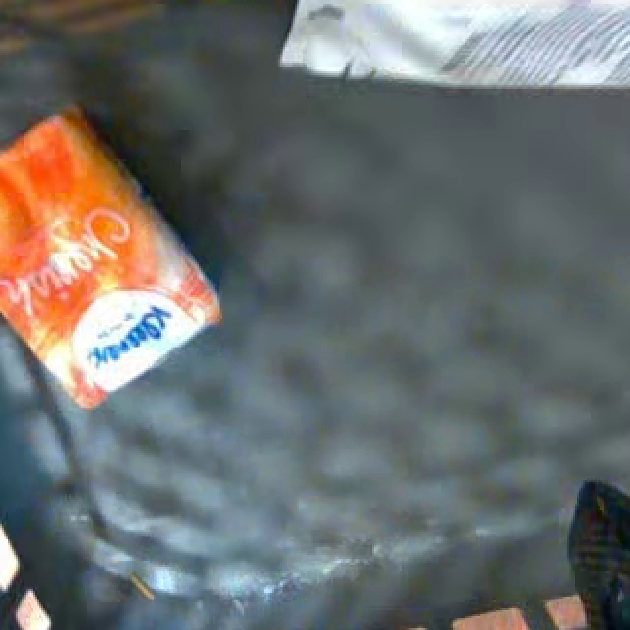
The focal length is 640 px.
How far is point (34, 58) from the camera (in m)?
0.173
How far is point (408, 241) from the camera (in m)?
0.205
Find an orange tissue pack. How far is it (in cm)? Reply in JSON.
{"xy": [69, 258], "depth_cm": 17.6}
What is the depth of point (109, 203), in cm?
17.3
